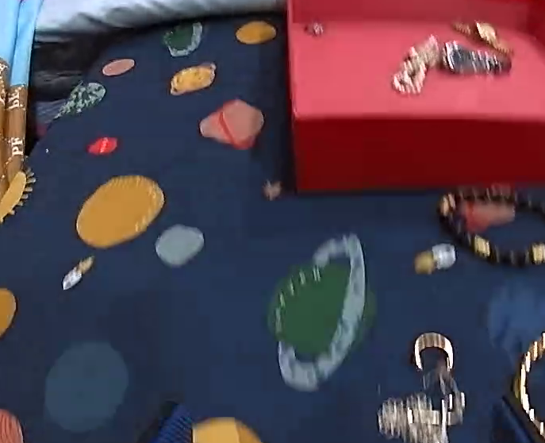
- Guess how far the point at x=268, y=125 is from the lens. Give it in mm. Digits only.
= 310
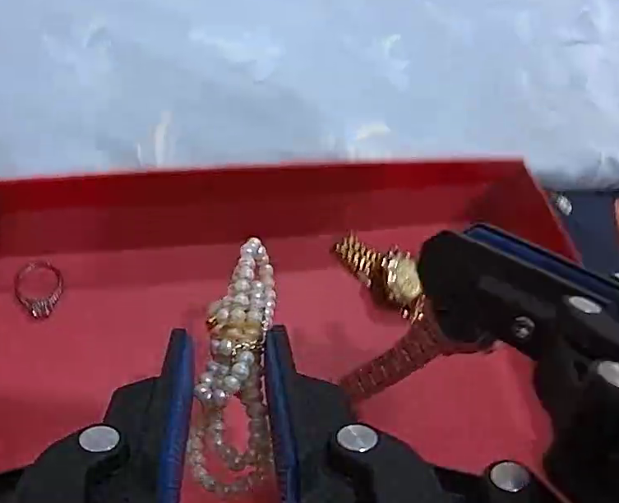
- Guess how far the point at x=348, y=295 is from the lens. Give it in mm. Digits only.
= 216
